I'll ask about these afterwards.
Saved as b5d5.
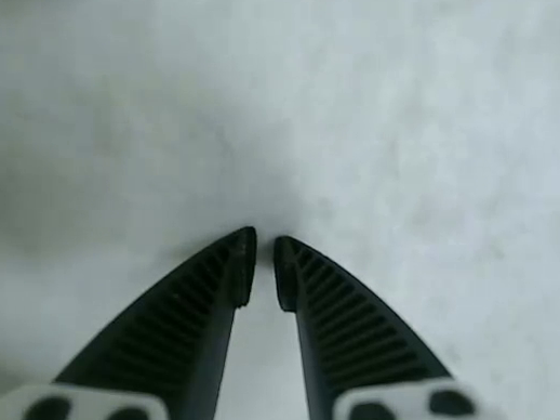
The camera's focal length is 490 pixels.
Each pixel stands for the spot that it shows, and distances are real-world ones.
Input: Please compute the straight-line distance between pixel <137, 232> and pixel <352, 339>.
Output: 76 mm
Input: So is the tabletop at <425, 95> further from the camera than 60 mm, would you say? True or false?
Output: true
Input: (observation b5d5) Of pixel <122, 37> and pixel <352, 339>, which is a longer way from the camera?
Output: pixel <122, 37>
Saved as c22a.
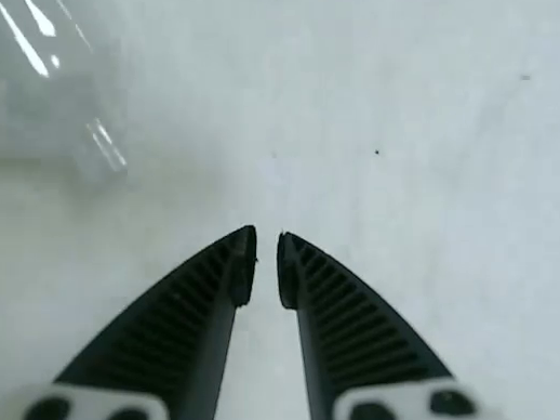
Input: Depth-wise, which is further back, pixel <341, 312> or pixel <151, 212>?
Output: pixel <151, 212>
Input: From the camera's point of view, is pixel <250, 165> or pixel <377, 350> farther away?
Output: pixel <250, 165>
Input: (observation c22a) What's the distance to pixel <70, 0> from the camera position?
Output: 151 mm
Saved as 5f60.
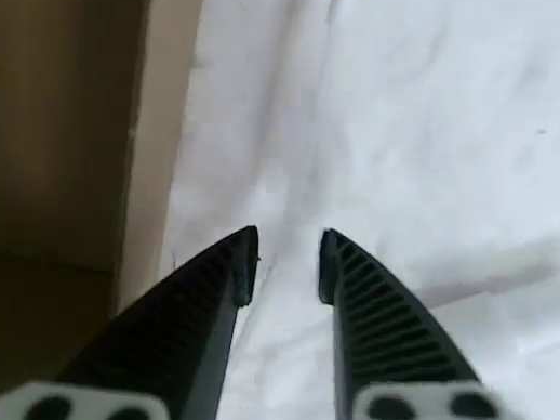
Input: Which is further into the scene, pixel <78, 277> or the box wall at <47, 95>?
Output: pixel <78, 277>
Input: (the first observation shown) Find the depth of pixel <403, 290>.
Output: 159 mm
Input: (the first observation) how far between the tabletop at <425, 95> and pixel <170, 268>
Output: 91 mm
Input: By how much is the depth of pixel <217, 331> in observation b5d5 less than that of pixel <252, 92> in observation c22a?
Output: 51 mm
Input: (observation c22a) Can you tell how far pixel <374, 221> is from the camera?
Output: 170 mm
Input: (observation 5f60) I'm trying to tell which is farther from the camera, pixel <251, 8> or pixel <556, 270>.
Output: pixel <556, 270>
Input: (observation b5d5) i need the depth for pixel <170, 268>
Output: 150 mm
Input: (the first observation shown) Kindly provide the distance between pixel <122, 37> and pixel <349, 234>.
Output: 85 mm
